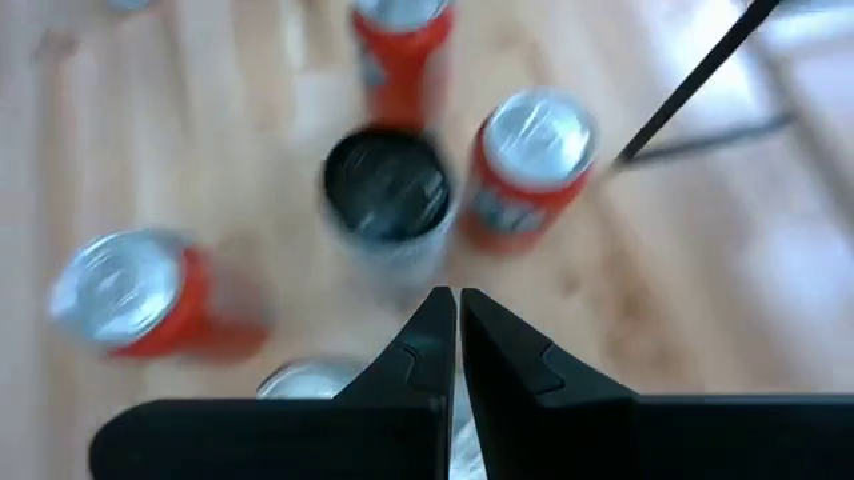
9 cm: is the red can @ column 535, row 140 wider than that? True or false? False.
Report the depth value at the red can @ column 535, row 140. Report lengths in cm. 21.9 cm.
